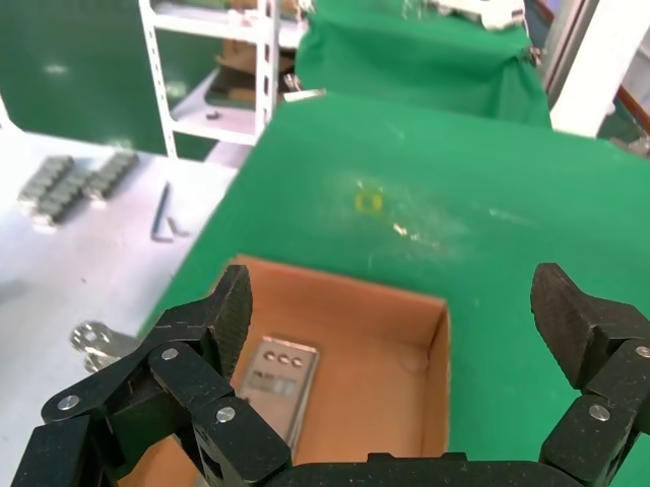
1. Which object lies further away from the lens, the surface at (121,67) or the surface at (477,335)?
the surface at (121,67)
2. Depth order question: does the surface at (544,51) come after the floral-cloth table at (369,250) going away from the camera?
floral-cloth table not found
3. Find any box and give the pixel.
(436,345)
